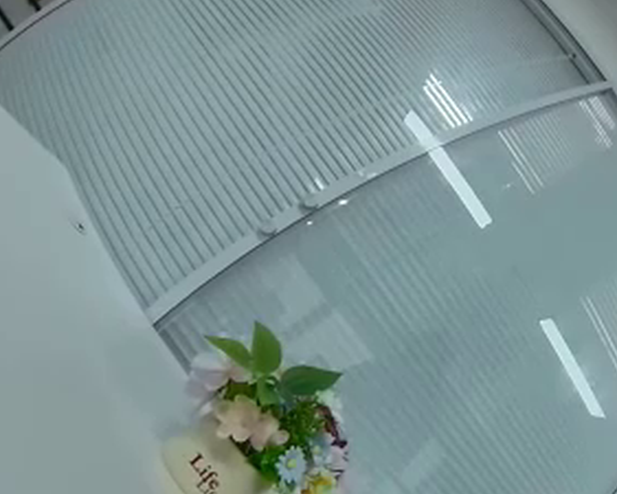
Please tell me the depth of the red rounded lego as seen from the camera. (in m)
not in the image
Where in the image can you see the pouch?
not in frame
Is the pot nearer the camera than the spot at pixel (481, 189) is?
yes
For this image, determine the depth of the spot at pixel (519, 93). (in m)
0.885 m
